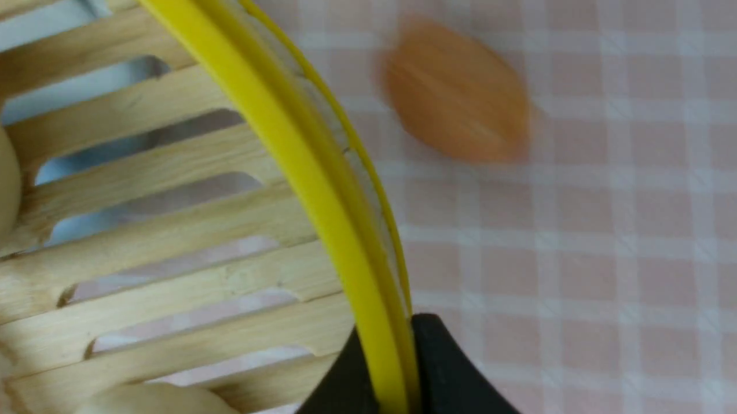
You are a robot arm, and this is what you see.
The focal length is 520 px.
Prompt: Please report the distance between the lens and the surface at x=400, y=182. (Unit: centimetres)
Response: 34.0

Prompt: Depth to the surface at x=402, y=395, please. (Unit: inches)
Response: 3.2

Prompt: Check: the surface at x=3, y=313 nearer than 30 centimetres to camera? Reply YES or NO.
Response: YES

